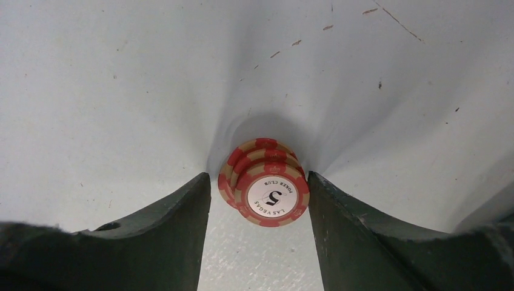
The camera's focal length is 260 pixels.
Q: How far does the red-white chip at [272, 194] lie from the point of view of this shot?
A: Looks like 128 millimeters.
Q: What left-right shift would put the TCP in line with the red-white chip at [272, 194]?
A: 7 millimeters right, roughly.
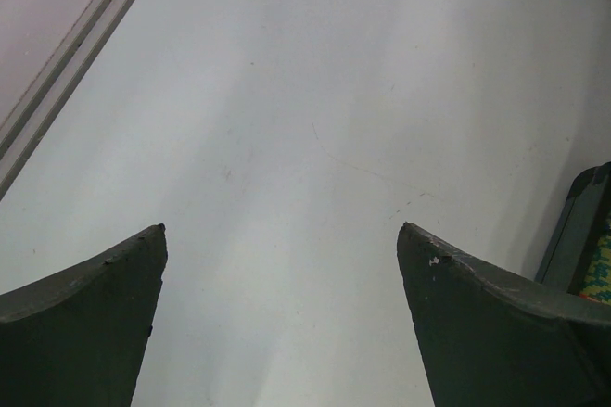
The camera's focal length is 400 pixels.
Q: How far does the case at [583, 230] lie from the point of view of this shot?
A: Looks like 396 millimeters.
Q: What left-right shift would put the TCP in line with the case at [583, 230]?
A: 302 millimeters right, roughly.
